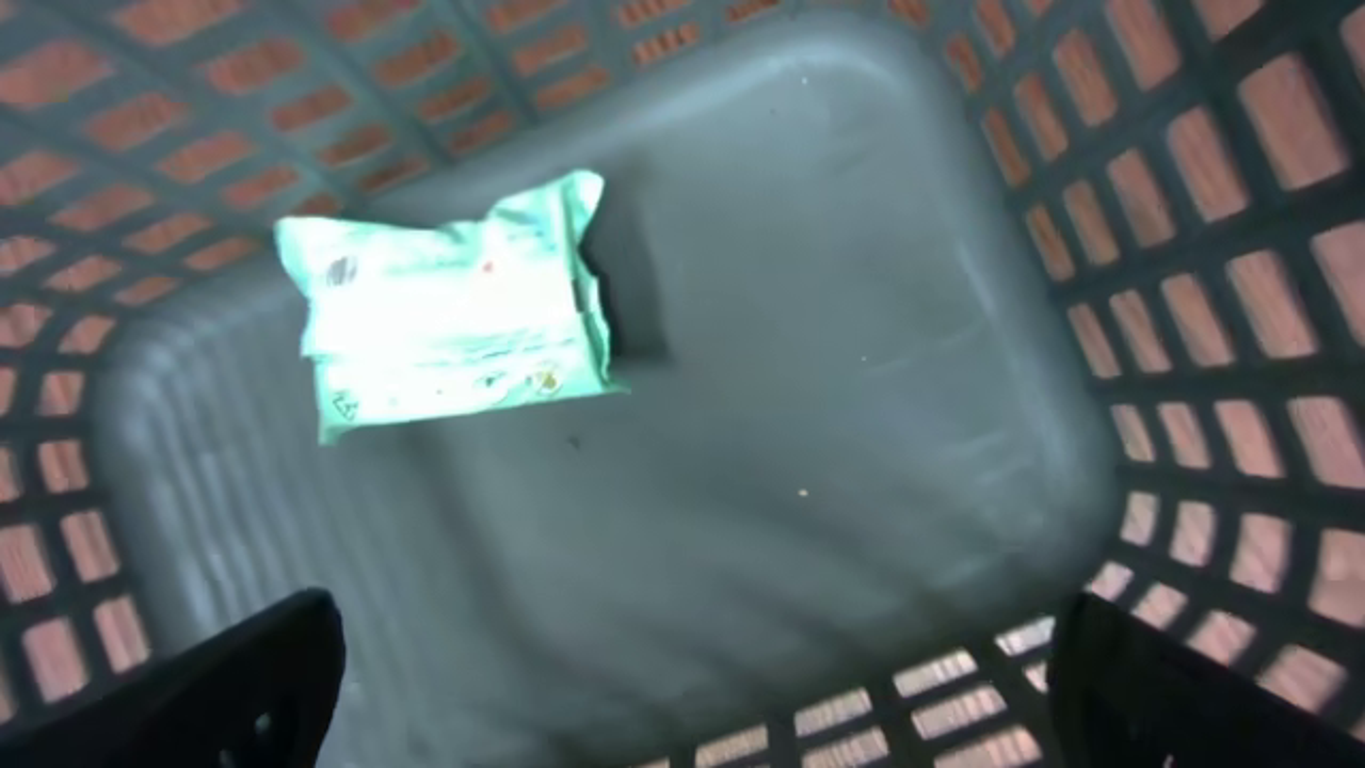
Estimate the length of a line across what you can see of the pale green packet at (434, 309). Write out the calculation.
Real size ≈ 11.4 cm
Opposite edges: (303, 331), (597, 284)
Size in the image = √((597 - 303)² + (331 - 284)²) = 298 px
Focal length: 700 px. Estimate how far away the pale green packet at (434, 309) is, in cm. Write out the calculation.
Depth = focal length × real size / size in the image = 700 × 11.4 / 298 = 26.8 cm
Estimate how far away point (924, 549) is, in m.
0.27
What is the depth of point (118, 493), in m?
0.28
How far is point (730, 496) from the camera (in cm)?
27.6
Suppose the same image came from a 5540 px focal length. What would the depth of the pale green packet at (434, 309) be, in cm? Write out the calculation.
Depth = focal length × real size / size in the image = 5540 × 11.4 / 298 = 211.9 cm
